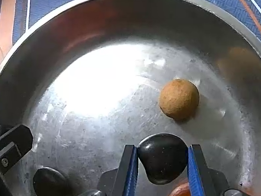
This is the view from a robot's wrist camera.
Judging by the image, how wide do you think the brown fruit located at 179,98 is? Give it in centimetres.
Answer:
2.6 centimetres
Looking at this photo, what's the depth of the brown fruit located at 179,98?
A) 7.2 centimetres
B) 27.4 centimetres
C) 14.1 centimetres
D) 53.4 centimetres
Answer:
C
